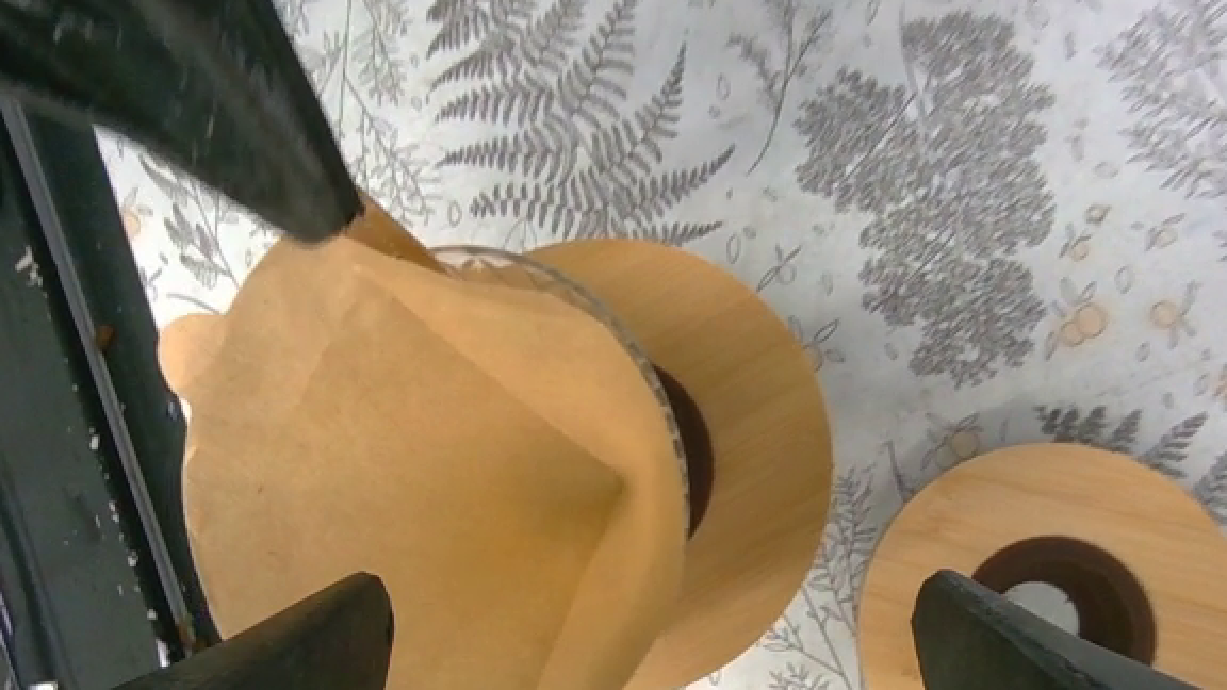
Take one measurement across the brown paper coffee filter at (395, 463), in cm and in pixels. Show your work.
True span ≈ 10.0 cm
Opposite edges: (229, 314), (629, 674)
Apparent span = sqrt((629 - 229)^2 + (674 - 314)^2) = 538 px
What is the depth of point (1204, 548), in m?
0.283
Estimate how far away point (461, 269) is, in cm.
16.1
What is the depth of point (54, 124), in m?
0.376
